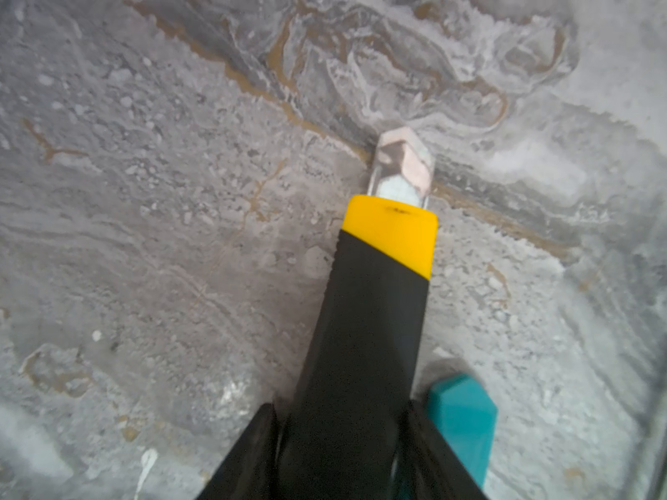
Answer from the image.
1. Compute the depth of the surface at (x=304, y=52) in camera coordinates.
0.092 m
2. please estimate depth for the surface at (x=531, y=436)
0.100 m
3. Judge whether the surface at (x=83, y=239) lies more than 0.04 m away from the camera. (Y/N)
Y
